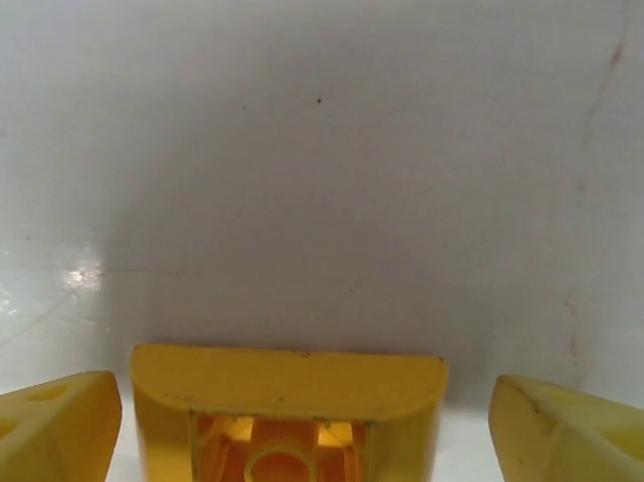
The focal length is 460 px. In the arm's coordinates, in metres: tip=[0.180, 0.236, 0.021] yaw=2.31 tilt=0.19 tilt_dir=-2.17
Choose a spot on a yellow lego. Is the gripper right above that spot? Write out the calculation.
Yellow lego: at (292, 379)
Where the gripper would land: (306, 397)
Gap right in the picture ≈ -0.002 m
Gap up in the picture ≈ 0.008 m
Picture right, in the arm's axes = (cos(yaw), sin(yaw)) = (cos(2.31), sin(2.31)) = (-0.674, 0.739)
Picture up, in the arm's axes = (-sin(yaw), cos(yaw)) = (-0.739, -0.674)
Move = gap right × picture right + gap up × picture up = -0.002 × (-0.674, 0.739) + 0.008 × (-0.739, -0.674) = (-0.005, -0.007) m
New position = tip + move = (0.180, 0.236) + (-0.005, -0.007) = (0.175, 0.229) m
Length of the move = √((-0.005)² + (-0.007)²) = 0.009 m
Lined up (within 0.02 m)? 0.009 < 0.02, so yes
